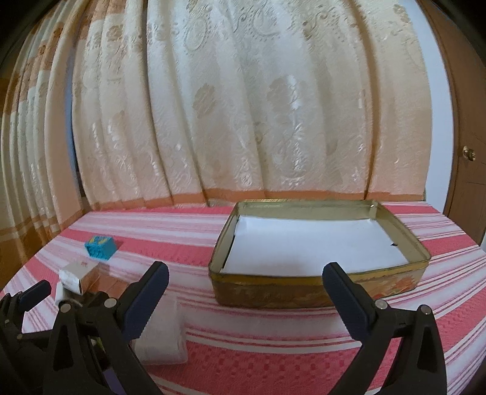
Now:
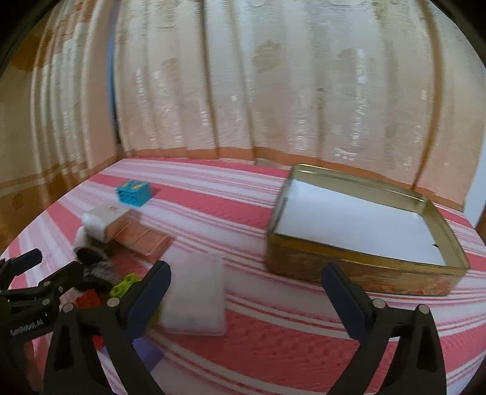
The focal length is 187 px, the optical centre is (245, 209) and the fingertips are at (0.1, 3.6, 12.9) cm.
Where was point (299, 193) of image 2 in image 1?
[247, 228]
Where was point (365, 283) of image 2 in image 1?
[312, 301]
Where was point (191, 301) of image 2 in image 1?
[155, 337]
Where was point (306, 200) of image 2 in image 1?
[255, 234]
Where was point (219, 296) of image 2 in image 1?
[179, 331]
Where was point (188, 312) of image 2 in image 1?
[154, 346]
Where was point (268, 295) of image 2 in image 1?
[222, 325]
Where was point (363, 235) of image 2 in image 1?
[313, 255]
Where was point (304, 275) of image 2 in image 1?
[252, 303]
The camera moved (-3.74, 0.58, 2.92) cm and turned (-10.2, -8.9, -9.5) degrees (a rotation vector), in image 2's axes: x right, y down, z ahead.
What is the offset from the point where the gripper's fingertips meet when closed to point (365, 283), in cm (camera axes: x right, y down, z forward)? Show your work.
In image 1: (312, 301)
Lens distortion: too large to triangulate
Depth ≈ 15.2 cm
Right of the camera ≈ 12.3 cm
Down from the camera ≈ 7.6 cm
Offset = (right, down, depth) - fingertips = (12.3, 7.6, 15.2) - (0.1, 3.6, 12.9) = (12.2, 4.0, 2.3) cm
Is that point where the fingertips would close? no
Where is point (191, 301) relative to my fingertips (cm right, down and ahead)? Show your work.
In image 1: (155, 337)
Lens distortion: too large to triangulate
Depth ≈ 14.5 cm
Right of the camera ≈ -4.7 cm
Down from the camera ≈ 8.1 cm
Offset = (right, down, depth) - fingertips = (-4.7, 8.1, 14.5) - (0.1, 3.6, 12.9) = (-4.8, 4.5, 1.6) cm
Is that point where the fingertips would close? no
